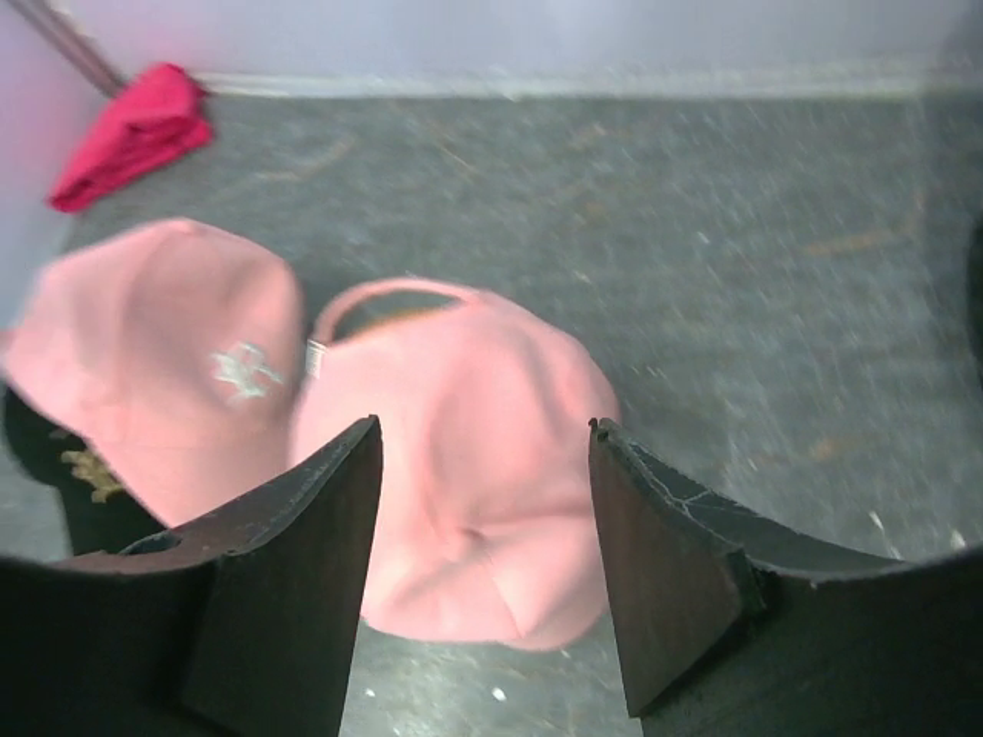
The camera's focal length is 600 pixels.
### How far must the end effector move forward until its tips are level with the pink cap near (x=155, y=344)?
0.167 meters

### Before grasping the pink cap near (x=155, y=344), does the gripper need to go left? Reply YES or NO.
YES

